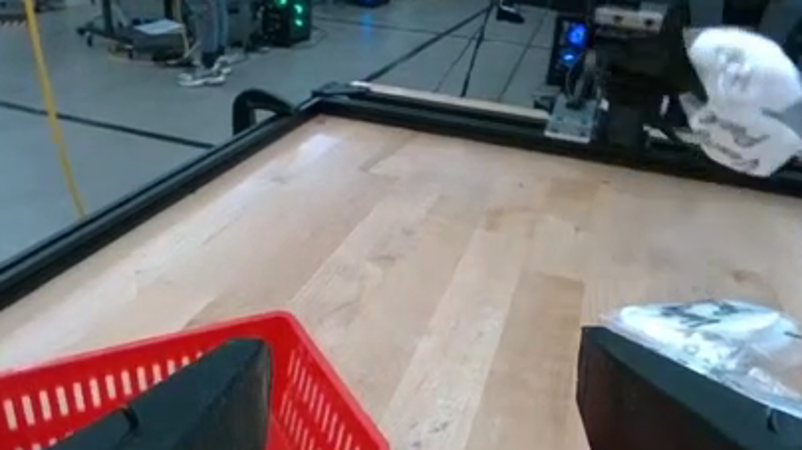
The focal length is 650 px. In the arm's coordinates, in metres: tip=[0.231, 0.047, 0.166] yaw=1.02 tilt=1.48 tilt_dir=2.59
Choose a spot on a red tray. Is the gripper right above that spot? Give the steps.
Red tray: at (20, 409)
Where the gripper would land: below the image
Error right in the image ≈ -0.152 m
Error up in the image ≈ 0.129 m
Image right, in the arm's axes = (cos(yaw), sin(yaw)) = (cos(1.02), sin(1.02)) = (0.523, 0.852)
Image up, in the arm's axes = (-sin(yaw), cos(yaw)) = (-0.852, 0.523)
Move = error right * image right + error up * image up = -0.152 * (0.523, 0.852) + 0.129 * (-0.852, 0.523) = (-0.189, -0.062) m
Target = tip + move = (0.231, 0.047) + (-0.189, -0.062) = (0.042, -0.015) m
Length of the move = sqrt((-0.189)^2 + (-0.062)^2) = 0.199 m
Lined up (within 0.02 m)? 0.199 >= 0.02, so no
